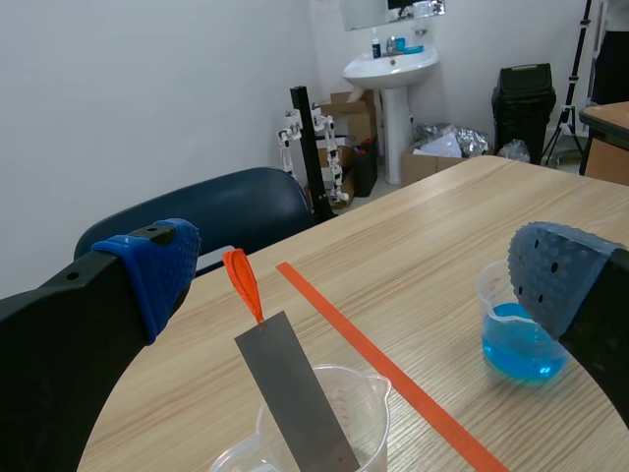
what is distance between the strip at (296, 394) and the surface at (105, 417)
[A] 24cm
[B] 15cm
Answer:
A
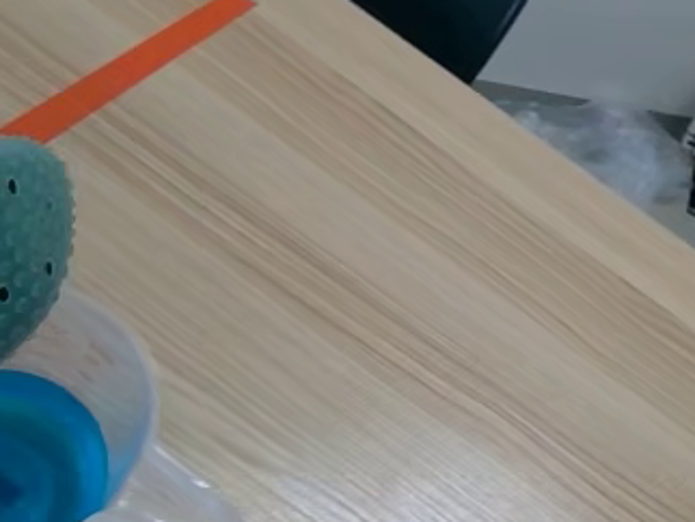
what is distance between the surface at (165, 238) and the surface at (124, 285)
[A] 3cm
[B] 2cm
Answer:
A
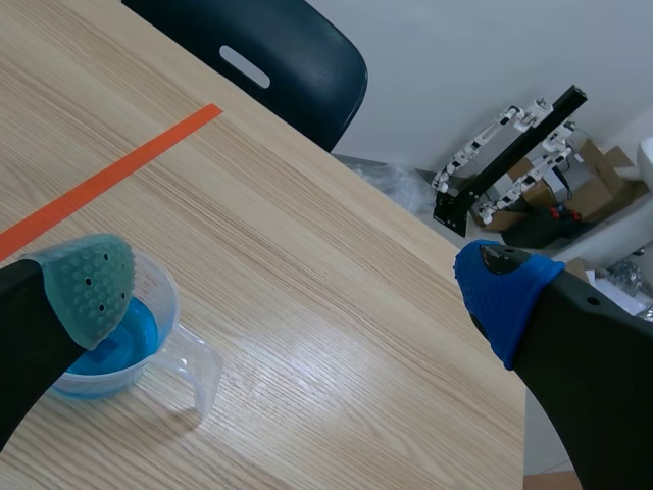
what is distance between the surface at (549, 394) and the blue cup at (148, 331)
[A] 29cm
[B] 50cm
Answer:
A
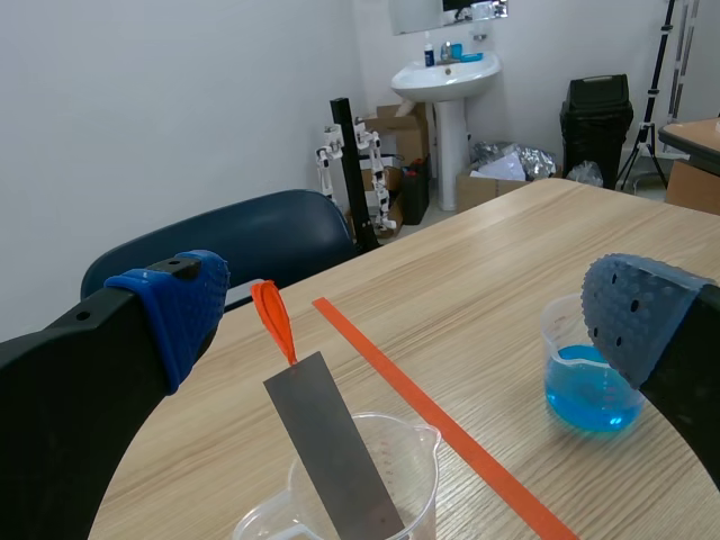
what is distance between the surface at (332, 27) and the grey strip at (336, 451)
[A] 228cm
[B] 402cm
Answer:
A
